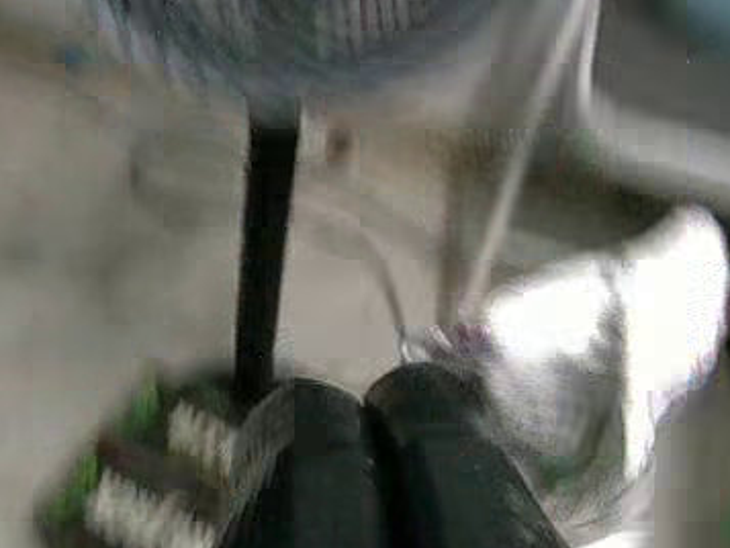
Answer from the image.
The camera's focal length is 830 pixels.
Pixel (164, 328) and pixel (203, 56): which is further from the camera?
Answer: pixel (164, 328)
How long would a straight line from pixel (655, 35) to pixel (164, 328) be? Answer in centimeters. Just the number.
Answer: 62.0
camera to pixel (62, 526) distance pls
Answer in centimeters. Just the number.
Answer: 68.0
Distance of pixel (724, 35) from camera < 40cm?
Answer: No.
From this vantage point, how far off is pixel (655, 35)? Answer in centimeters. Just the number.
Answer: 89.0
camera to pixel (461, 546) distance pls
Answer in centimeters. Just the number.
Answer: 6.3
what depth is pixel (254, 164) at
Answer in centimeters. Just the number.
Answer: 63.5
